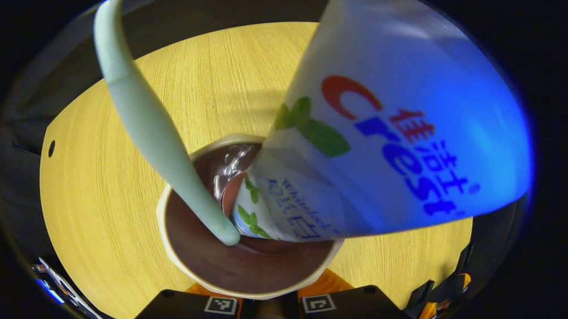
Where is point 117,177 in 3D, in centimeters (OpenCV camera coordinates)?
(-24.6, 2.3, 18.0)

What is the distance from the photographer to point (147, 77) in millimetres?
200

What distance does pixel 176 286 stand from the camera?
7.16 inches

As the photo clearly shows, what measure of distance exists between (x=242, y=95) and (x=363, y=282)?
0.43 m

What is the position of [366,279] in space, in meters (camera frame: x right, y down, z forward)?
(0.171, 0.259, 0.249)

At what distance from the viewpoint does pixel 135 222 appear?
0.18m

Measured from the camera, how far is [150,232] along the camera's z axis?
188 millimetres

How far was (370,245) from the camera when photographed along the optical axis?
0.818 ft

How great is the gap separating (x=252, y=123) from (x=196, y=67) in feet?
0.46

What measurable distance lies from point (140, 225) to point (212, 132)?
19.2 cm

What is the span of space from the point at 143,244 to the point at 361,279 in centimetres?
39.4

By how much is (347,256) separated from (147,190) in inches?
12.78

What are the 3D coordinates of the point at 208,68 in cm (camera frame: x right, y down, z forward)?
(-10.8, -16.0, 22.2)

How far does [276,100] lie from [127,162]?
0.778 ft

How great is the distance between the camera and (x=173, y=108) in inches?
8.17

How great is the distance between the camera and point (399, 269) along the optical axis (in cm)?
26.5

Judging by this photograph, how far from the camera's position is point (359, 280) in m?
0.24

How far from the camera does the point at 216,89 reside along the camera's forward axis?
0.22 meters
